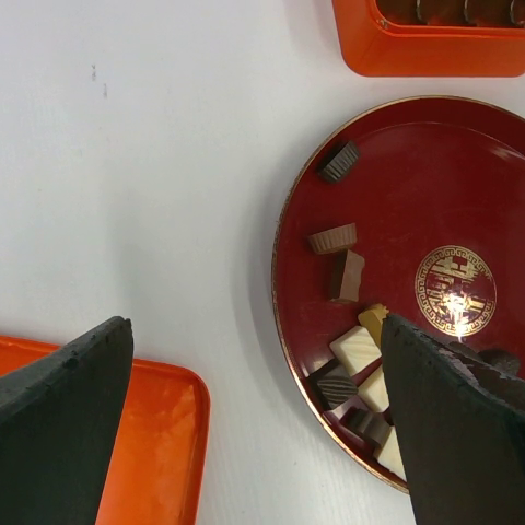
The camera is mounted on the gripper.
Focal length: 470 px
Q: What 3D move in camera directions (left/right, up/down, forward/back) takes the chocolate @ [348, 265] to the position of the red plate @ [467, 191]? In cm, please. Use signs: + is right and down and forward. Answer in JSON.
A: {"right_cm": 10.7, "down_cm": -5.9, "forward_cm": 5.5}
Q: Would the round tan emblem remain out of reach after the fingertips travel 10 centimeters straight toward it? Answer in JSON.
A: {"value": true}
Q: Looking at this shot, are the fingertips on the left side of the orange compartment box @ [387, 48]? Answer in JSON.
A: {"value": true}
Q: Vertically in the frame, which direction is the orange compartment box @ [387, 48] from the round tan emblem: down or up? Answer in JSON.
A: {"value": "up"}
